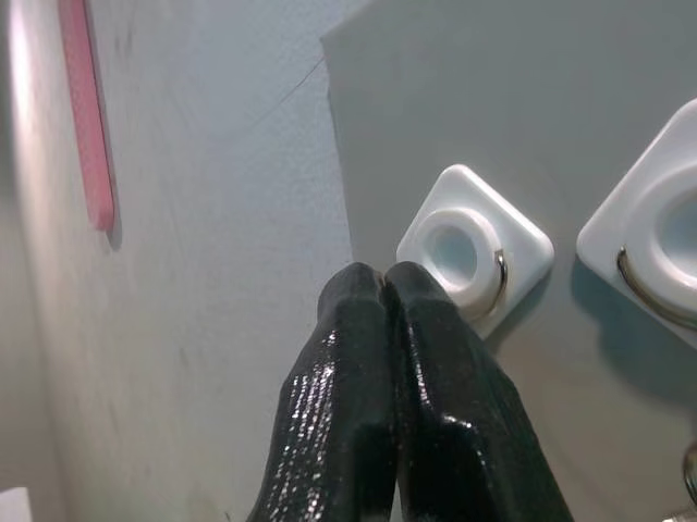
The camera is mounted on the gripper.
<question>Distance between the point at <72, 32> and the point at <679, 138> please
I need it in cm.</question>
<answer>57 centimeters</answer>
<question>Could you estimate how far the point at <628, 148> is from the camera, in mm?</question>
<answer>92 millimeters</answer>
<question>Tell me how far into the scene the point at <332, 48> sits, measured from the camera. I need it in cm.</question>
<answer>16 centimeters</answer>
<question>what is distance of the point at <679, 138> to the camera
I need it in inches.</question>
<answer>3 inches</answer>
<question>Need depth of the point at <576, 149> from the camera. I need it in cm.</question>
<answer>10 centimeters</answer>
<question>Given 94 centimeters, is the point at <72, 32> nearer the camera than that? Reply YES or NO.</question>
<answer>YES</answer>
